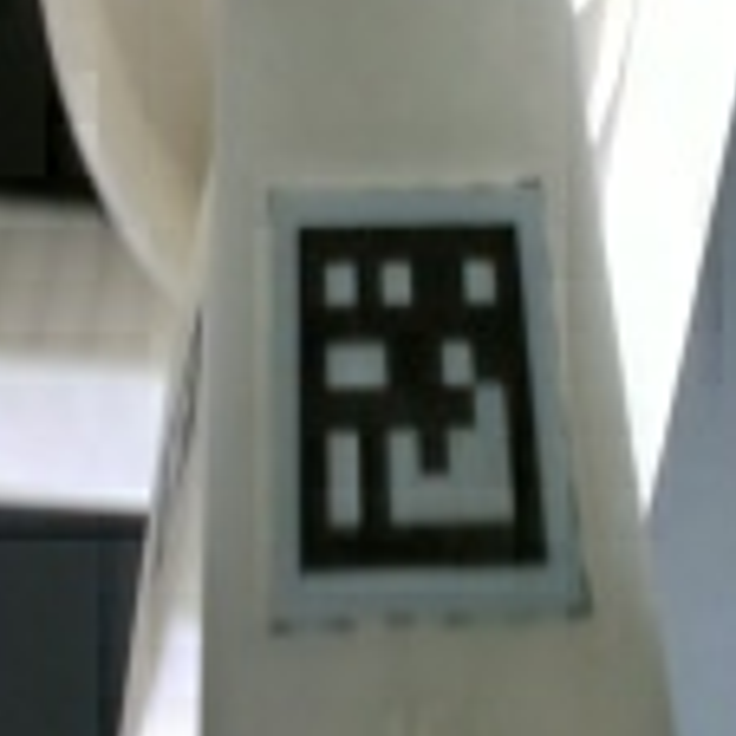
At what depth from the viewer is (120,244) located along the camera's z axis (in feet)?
0.72

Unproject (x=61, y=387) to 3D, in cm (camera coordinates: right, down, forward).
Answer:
(-6.1, 0.2, 20.5)

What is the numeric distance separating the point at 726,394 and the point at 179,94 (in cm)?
13.6

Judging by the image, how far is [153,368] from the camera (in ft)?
0.67

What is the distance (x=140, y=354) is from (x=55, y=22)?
45 millimetres

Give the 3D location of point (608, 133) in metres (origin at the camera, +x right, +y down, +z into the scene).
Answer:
(0.045, -0.024, 0.191)

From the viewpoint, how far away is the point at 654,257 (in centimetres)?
19.9

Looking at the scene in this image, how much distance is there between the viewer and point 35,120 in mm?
217

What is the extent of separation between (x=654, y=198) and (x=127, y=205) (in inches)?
3.88

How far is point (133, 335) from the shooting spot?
0.21m

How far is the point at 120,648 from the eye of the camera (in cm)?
27.3

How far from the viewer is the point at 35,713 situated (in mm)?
280

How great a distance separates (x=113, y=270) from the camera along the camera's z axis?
0.22 meters

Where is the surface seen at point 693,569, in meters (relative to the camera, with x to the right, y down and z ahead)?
(0.086, 0.030, 0.270)

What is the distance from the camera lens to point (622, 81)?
0.608 feet
